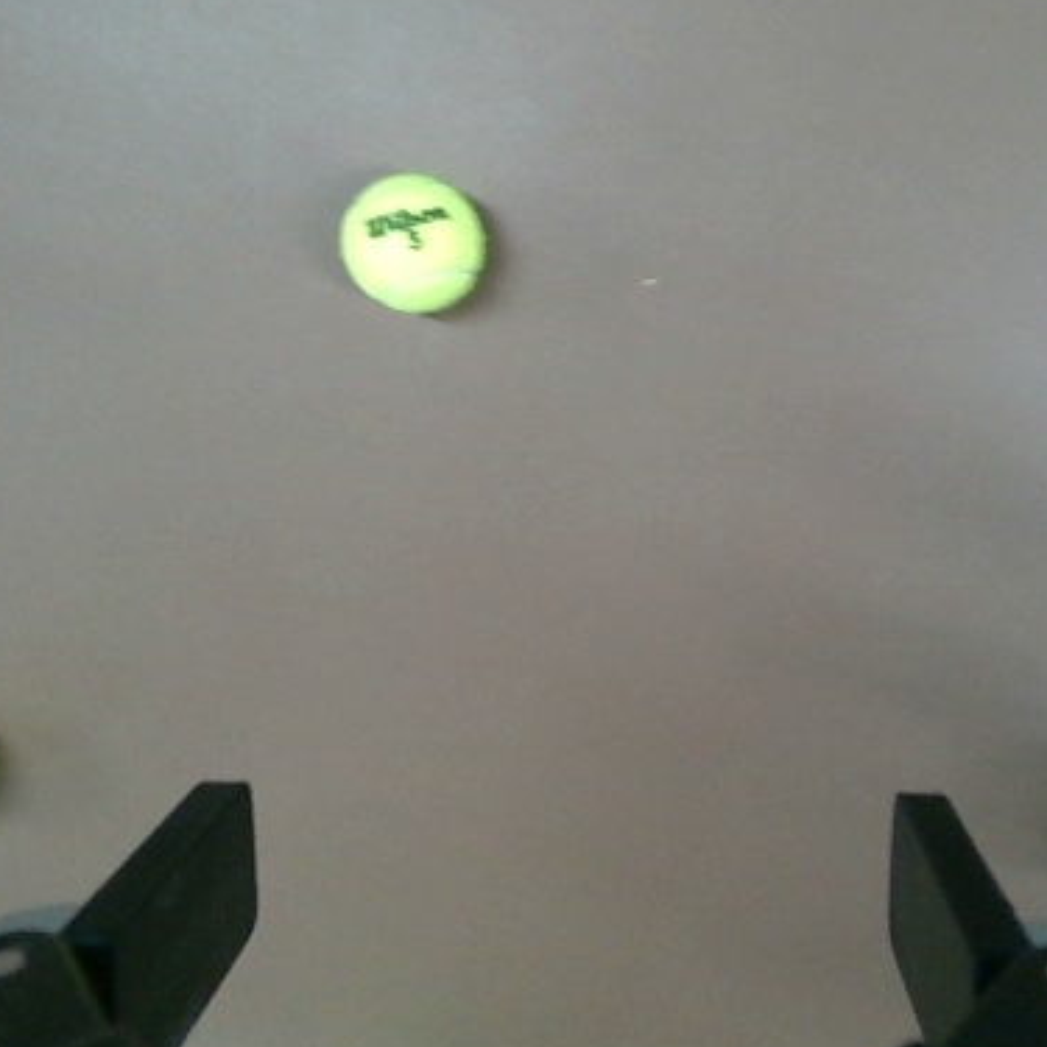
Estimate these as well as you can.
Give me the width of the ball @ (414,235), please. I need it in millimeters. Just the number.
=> 71
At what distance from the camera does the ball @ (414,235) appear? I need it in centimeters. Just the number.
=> 52.3
